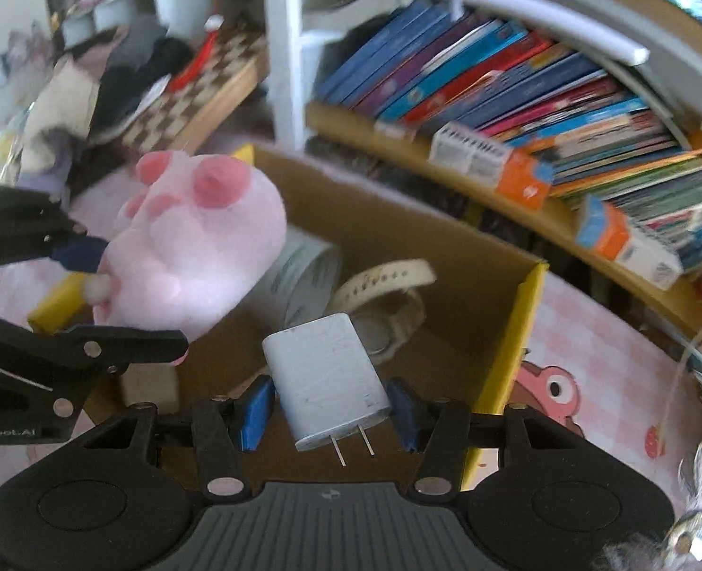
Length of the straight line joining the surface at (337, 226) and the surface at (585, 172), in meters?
Best guess: 0.310 meters.

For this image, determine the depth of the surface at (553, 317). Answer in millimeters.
The depth is 312 millimeters.

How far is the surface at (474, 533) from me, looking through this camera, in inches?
The surface at (474, 533) sits about 1.7 inches away.

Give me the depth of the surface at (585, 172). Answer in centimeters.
Its depth is about 33.4 centimeters.

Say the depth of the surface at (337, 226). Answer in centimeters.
I'd say 26.5 centimeters.

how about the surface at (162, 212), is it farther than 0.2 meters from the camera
No

